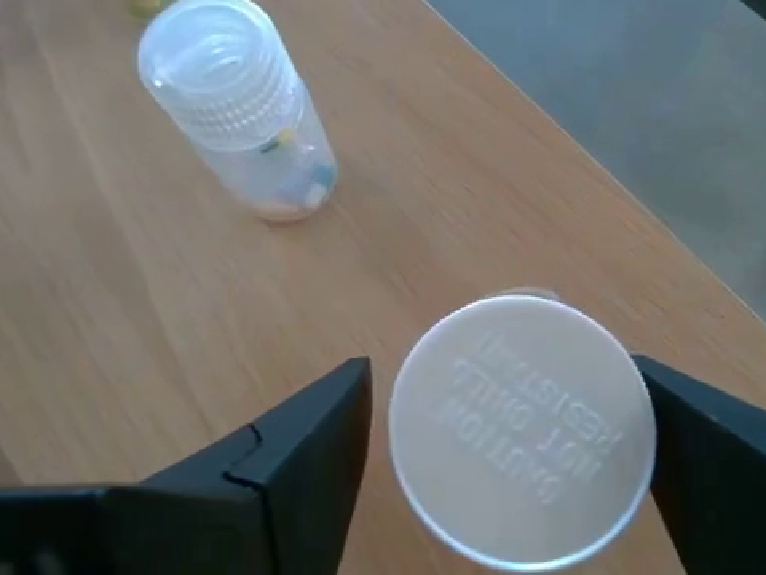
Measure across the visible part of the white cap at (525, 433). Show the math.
True size ≈ 4.4 cm
Edges: (390, 433), (655, 433)
Size in the image = 655 - 390 = 265 px
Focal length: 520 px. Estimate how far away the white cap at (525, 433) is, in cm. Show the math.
Distance from the camera = focal length × true size / size in the image = 520 × 4.4 / 265 = 8.6 cm
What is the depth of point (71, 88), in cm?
18.4
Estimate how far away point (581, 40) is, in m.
1.403
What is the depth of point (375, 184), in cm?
17.3
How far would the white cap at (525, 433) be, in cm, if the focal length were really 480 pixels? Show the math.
Distance from the camera = focal length × true size / size in the image = 480 × 4.4 / 265 = 8.0 cm
